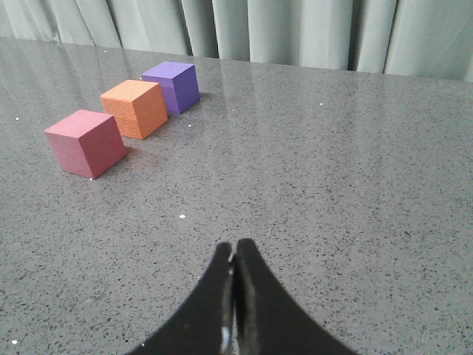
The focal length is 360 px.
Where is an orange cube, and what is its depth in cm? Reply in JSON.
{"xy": [135, 101], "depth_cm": 48.6}
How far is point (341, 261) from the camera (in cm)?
30.7
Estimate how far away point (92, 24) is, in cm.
90.4
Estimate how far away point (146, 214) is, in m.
0.384
